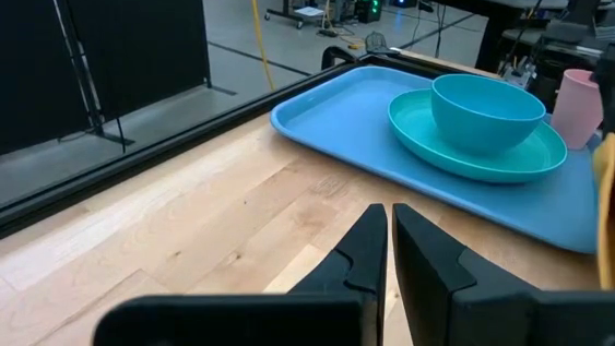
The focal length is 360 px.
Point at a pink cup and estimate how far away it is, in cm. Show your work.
Location: (576, 120)
Opposite edges: (569, 148), (589, 71)
Size in pixels = √((589 − 569)² + (148 − 71)²) = 80 px
Physical size ≈ 12.4 cm
Distance = focal length × physical size / size in pixels = 360 × 12.4 / 80 = 55.8 cm
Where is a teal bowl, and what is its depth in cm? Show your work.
Location: (498, 123)
Opposite edges: (432, 105), (536, 127)
Size in pixels = √((536 − 432)² + (127 − 105)²) = 106 px
Physical size ≈ 12.6 cm
Distance = focal length × physical size / size in pixels = 360 × 12.6 / 106 = 42.8 cm
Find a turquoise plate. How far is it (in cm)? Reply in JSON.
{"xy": [409, 120], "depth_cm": 53.5}
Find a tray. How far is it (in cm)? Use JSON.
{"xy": [333, 118], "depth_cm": 54.0}
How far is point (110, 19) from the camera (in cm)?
183.3
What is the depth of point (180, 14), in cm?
220.2
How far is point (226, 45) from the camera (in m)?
3.34
